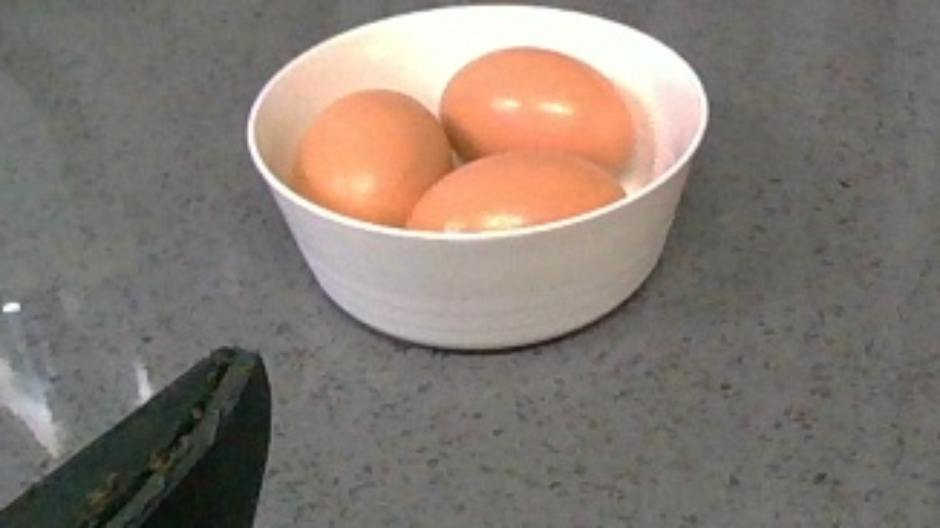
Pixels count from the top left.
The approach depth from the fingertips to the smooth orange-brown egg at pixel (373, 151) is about 17.5 centimetres.
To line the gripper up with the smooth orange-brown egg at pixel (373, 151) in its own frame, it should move 7.2 centimetres left and 8.2 centimetres down.
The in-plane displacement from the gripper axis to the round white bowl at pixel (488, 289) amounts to 3.9 centimetres left and 9.5 centimetres down.
